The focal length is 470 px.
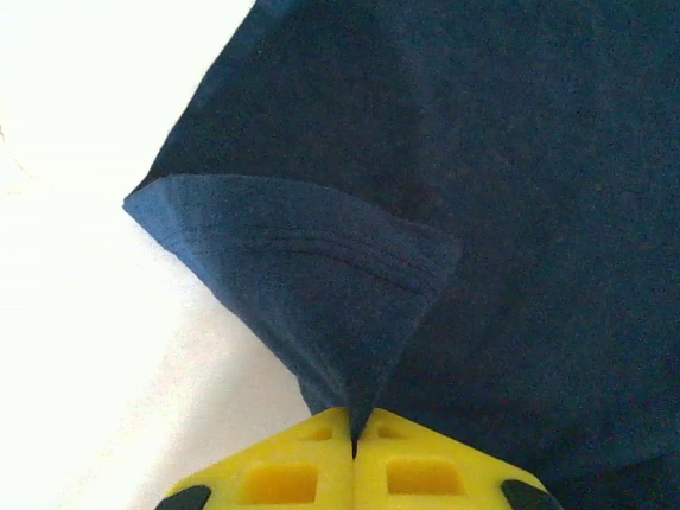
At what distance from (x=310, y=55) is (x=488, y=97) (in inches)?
3.13

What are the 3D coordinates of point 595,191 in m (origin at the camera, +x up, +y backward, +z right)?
(0.029, -0.210, 0.117)

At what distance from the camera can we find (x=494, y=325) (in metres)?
0.187

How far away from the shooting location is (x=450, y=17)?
0.204m

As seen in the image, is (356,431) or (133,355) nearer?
(356,431)

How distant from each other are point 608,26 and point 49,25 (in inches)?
9.86

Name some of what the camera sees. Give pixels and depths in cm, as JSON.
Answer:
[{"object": "navy cloth", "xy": [538, 214], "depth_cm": 20.2}]

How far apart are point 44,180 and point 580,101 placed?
0.234 meters

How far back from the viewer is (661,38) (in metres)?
0.230

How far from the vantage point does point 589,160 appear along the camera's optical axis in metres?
0.212

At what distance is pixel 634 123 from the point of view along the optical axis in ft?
0.725

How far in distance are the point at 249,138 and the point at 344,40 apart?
5.8 centimetres

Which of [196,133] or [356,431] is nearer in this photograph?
[356,431]

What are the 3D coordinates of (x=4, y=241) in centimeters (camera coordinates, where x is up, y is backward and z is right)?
(0.5, -17.7, -12.7)

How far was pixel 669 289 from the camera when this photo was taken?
0.688 ft

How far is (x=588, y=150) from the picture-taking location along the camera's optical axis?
0.698 ft

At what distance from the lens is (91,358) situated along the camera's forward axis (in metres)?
0.178

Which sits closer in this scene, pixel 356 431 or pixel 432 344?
pixel 356 431
